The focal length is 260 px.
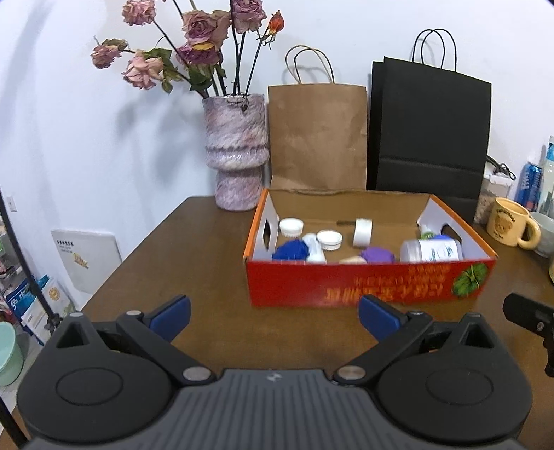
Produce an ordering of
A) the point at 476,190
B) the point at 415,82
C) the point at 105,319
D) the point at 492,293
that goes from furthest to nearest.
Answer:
the point at 476,190 > the point at 415,82 > the point at 492,293 > the point at 105,319

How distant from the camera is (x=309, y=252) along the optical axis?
1.209ft

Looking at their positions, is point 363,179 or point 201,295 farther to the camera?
point 363,179

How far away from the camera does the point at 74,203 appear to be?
2.523 ft

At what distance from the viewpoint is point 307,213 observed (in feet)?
1.639

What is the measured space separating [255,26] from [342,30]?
23.8 centimetres

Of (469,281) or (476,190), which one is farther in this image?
(476,190)

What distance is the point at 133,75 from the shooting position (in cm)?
34.2

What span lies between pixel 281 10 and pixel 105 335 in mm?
648

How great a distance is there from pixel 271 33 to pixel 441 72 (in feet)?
1.110

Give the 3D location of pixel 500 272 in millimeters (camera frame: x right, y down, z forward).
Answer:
(397, 81, 339)

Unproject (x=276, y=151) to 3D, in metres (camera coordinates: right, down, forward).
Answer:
(-0.001, -0.160, 0.561)

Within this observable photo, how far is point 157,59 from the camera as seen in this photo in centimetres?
36.2

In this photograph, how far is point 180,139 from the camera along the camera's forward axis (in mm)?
628

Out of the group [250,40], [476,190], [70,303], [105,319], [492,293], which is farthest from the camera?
[70,303]

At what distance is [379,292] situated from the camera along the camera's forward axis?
0.948 ft

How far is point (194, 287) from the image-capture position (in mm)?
346

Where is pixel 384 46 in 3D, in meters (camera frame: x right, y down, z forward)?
(0.240, -0.401, 0.459)

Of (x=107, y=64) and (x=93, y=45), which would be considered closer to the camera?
(x=107, y=64)

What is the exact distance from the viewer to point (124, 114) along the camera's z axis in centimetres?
60.8

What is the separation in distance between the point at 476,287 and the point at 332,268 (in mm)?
223

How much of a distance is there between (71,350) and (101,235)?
3.095ft

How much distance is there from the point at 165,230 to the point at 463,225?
0.545 meters
